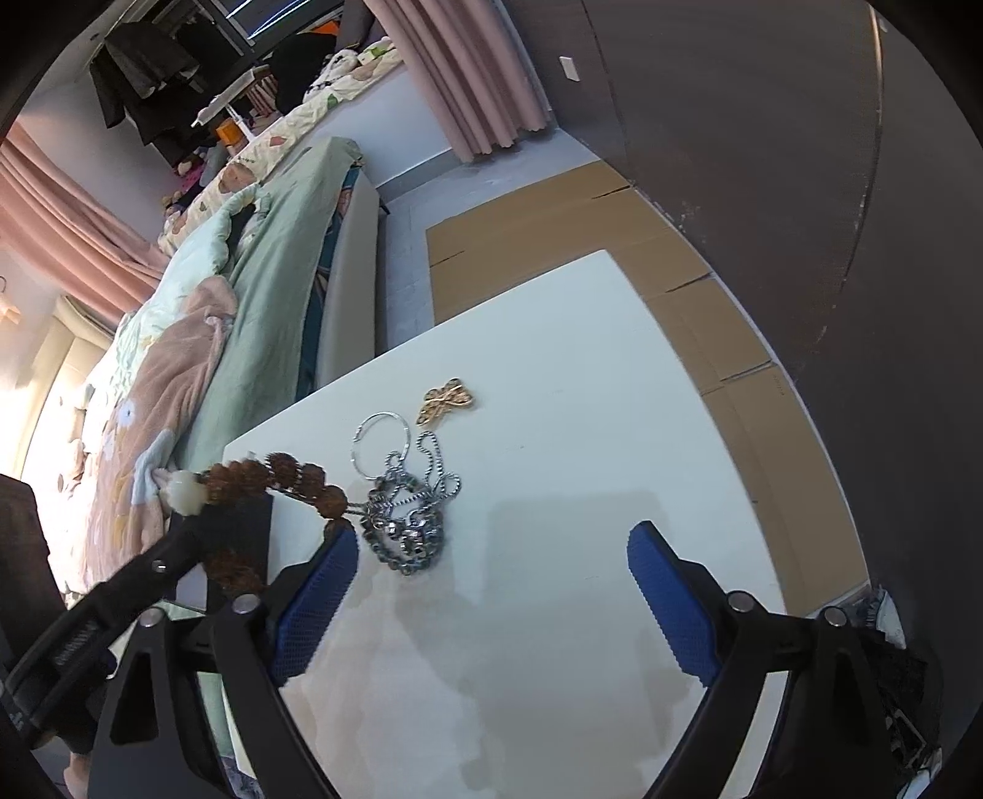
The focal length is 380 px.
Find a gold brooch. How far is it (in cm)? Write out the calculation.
Pixel: (438, 401)
Opposite edges: (419, 412), (467, 389)
Size in pixels = √((467 − 419)² + (412 − 389)²) = 53 px
True size ≈ 3.7 cm
Depth = focal length × true size ÷ size in pixels = 380 × 3.7 ÷ 53 = 26.5 cm
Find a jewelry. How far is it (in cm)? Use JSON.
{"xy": [415, 533], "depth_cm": 22.1}
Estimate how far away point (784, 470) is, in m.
0.502
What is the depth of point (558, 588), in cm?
17.9
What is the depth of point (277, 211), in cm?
77.2
